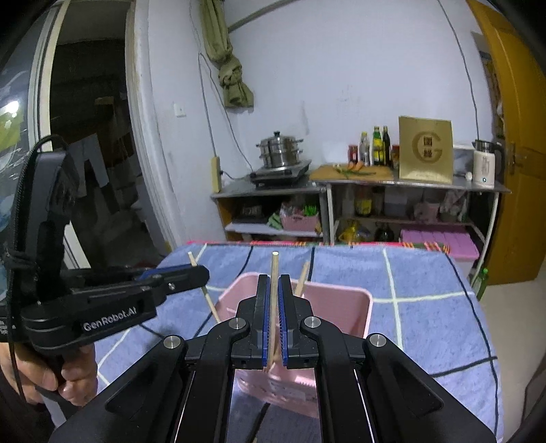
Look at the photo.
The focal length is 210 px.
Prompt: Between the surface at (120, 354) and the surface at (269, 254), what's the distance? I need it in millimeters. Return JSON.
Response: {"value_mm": 414}

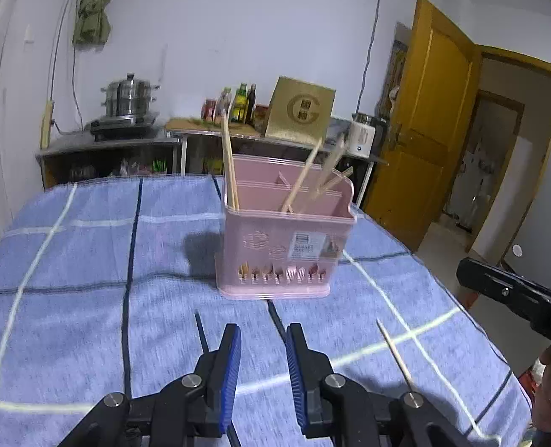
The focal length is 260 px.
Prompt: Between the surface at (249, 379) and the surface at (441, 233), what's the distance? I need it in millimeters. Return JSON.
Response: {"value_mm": 3322}

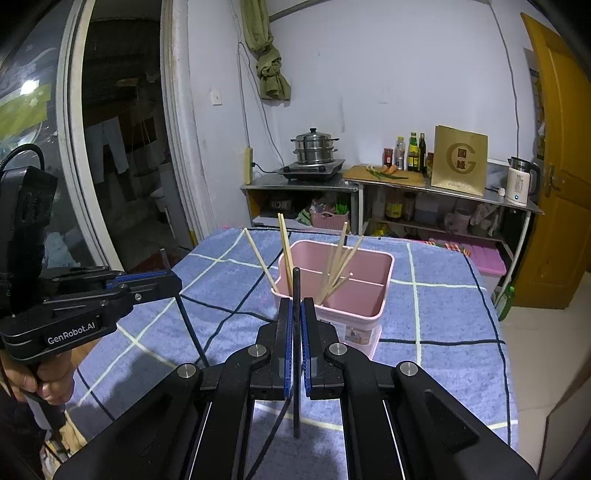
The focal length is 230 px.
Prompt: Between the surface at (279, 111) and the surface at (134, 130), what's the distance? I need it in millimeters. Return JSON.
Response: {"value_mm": 2085}

